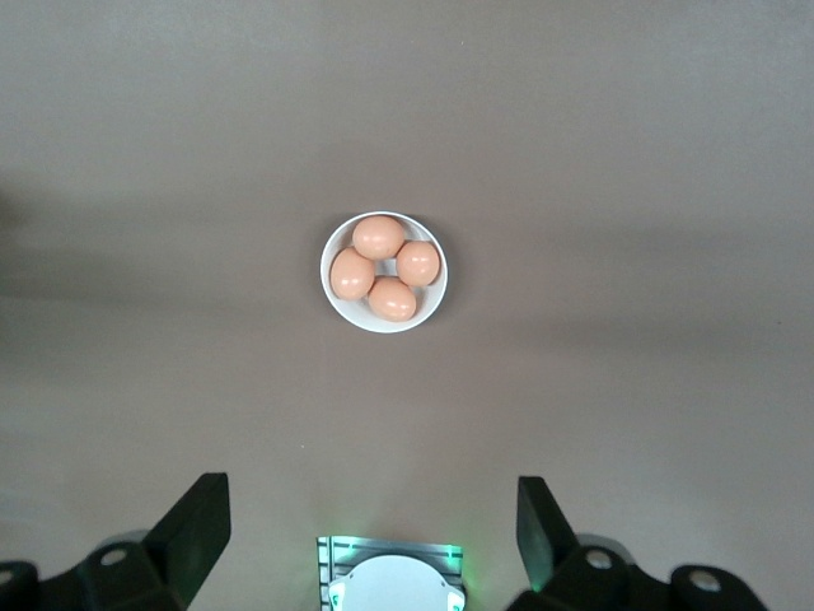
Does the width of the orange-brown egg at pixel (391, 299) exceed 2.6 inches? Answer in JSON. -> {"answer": false}
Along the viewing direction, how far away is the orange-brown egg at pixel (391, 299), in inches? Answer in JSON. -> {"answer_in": 18.2}
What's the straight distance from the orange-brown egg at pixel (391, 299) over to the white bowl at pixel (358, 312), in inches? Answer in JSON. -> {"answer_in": 1.6}
